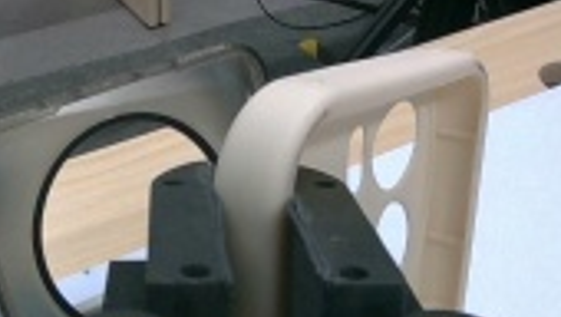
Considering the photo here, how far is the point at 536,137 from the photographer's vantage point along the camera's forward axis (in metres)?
0.412

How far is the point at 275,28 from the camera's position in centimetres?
183.3

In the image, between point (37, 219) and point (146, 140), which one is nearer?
point (37, 219)

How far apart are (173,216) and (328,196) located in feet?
0.071

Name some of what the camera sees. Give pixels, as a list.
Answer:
- beige phone case (344, 133)

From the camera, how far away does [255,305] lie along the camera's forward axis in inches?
3.91

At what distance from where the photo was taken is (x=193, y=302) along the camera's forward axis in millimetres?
78

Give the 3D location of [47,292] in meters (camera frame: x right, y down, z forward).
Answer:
(-0.050, 0.029, 0.147)

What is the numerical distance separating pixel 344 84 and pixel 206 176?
0.096 ft

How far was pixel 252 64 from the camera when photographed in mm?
176

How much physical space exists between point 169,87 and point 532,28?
0.451 metres

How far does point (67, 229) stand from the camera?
0.352 m

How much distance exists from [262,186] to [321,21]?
181.7 centimetres

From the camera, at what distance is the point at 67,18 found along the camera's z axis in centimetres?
183.7

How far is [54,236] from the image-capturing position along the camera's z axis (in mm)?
348

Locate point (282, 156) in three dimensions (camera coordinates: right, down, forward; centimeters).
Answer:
(0.0, 0.0, 10.0)
